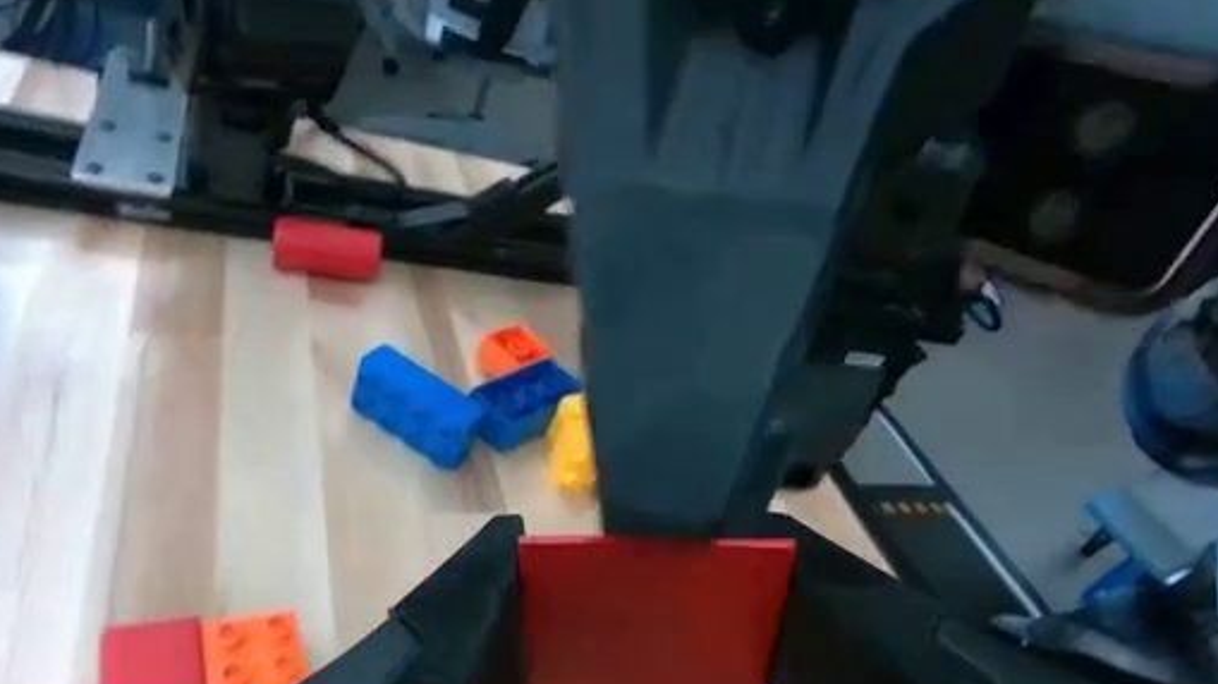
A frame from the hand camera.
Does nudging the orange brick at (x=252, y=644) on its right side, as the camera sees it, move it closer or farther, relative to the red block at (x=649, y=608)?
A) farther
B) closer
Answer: A)
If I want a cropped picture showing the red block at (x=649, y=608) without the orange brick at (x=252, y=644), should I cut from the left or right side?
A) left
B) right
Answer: A)
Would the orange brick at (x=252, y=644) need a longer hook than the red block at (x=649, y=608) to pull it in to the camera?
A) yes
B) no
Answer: A)
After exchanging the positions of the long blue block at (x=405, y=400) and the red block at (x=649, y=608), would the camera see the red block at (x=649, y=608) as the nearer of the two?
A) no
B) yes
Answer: A)
